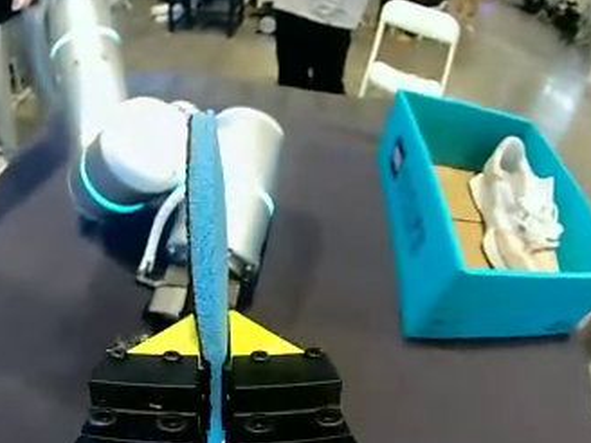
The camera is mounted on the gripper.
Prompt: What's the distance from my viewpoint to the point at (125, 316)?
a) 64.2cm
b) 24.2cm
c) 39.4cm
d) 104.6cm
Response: c) 39.4cm

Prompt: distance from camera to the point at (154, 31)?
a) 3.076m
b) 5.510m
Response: a) 3.076m

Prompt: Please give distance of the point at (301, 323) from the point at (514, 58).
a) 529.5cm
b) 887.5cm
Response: a) 529.5cm

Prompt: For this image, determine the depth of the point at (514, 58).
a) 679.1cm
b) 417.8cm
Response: b) 417.8cm

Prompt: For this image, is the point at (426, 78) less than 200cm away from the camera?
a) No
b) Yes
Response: a) No

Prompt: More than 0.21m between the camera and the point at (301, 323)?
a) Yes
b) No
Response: a) Yes

